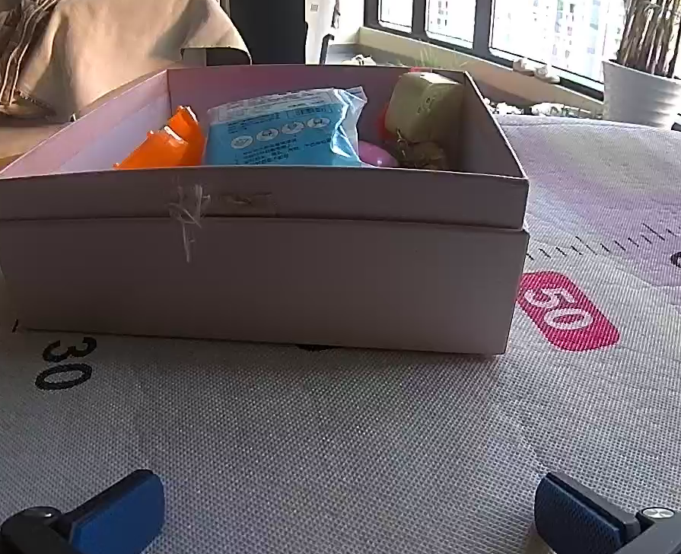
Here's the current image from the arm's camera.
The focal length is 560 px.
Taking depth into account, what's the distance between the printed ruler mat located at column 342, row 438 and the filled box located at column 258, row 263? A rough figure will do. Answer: About 6 cm.
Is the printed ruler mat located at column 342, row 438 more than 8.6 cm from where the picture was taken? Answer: Yes.
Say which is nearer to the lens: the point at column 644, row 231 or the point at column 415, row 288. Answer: The point at column 415, row 288.
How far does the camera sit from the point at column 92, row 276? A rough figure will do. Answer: About 20 cm.
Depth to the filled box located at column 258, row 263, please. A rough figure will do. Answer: About 19 cm.
